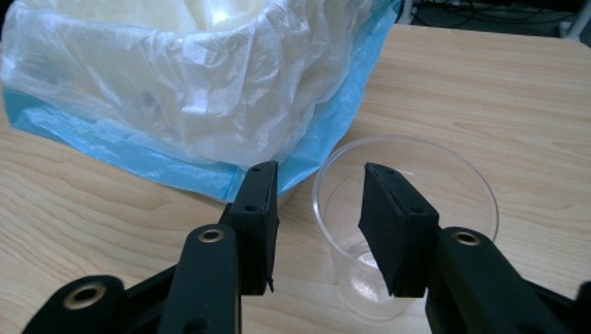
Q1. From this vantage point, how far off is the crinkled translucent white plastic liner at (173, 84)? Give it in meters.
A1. I'd say 0.121 m.

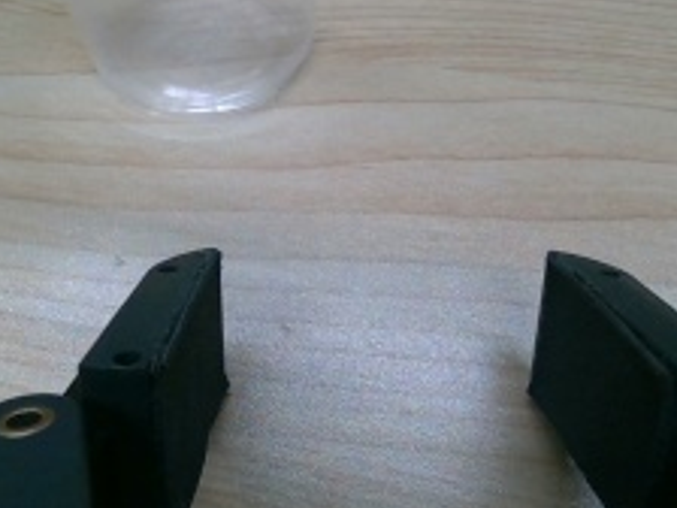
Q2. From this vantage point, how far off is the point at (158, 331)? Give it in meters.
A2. I'd say 0.071 m.

